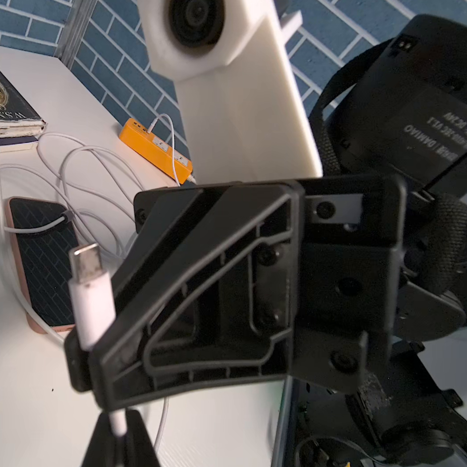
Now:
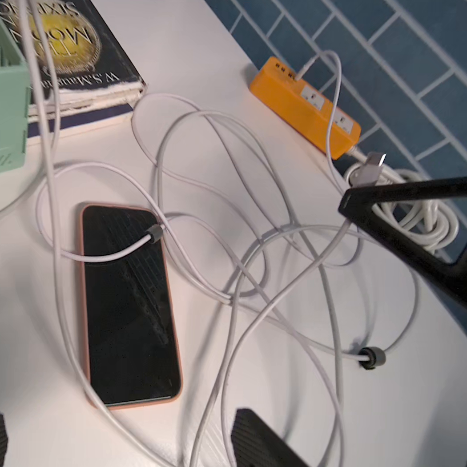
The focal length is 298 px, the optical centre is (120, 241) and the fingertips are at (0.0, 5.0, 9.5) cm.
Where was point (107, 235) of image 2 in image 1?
[31, 217]
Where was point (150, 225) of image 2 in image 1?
[63, 210]
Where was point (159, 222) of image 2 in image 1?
[69, 209]
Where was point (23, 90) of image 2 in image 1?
out of view
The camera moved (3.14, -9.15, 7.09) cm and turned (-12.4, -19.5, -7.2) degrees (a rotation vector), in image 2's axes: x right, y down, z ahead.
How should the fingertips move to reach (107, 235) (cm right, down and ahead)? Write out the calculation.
In image 1: (31, 217)
Lens distortion: small
With the camera's turn undone = (31, 217) rotated by (12.4, 19.5, 7.2) degrees = (141, 147)
Parallax in y = 147 - 235 = -88 px
Pixels from centre = 147 - 241 = -94 px
Depth = (focal length × move down - pixels from centre × move ahead) / parallax = (298 × (-9.15) - (-94) × 7.09) / (-88) = (-2726.7 - (-666.46)) / (-88) = -2060.24 / (-88) = 23.4 cm
Right of the camera = (x - centre x) × depth / focal length = (107 - 120) × 23.4 / 298 = -1.0 cm
Down from the camera = (y - centre y) × depth / focal length = (235 - 241) × 23.4 / 298 = -0.5 cm
Offset = (right, down, depth) - fingertips = (-1.0, -0.5, 23.4) - (0.0, 5.0, 9.5) = (-1.0, -5.5, 13.9) cm
Between the fingers? no
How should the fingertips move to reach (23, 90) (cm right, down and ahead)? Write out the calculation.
In image 1: out of view, so can't triangulate
Depth ≈ 18.5 cm
Right of the camera ≈ -6.0 cm
Down from the camera ≈ -8.8 cm
Offset = (right, down, depth) - fingertips = (-6.0, -8.8, 18.5) - (0.0, 5.0, 9.5) = (-6.0, -13.8, 9.0) cm
Between the fingers? no
